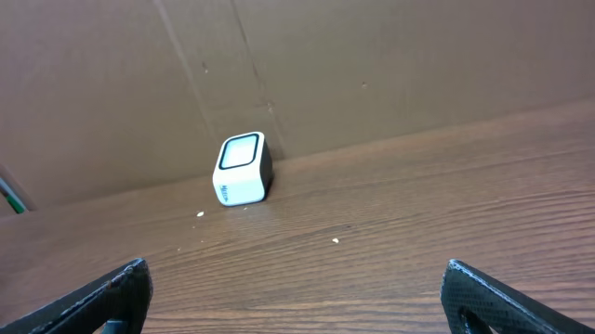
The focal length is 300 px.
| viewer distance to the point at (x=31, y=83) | 67.7 centimetres |
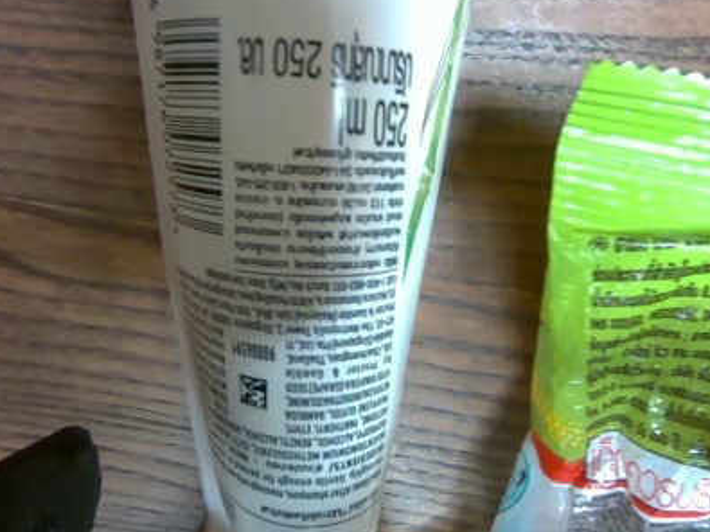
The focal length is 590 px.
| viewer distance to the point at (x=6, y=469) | 8.1 centimetres |
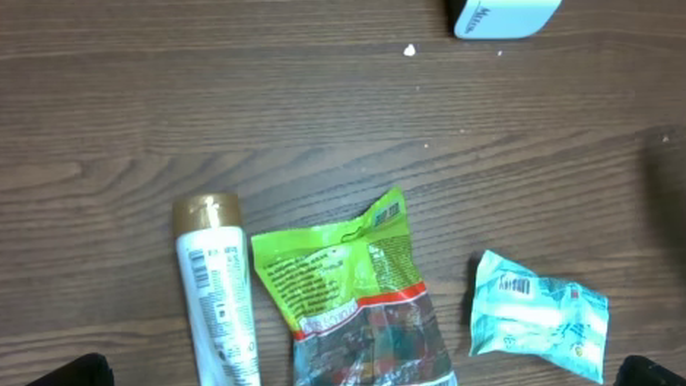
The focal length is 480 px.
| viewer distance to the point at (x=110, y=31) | 39.2 centimetres |
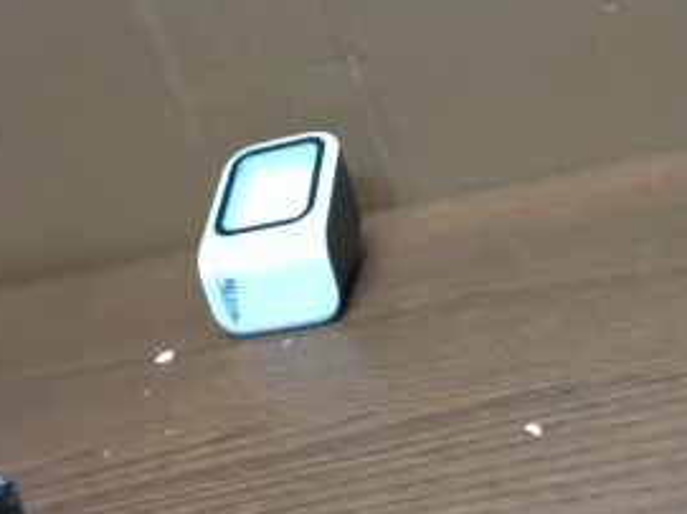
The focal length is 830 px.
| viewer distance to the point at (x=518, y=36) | 57.9 centimetres |
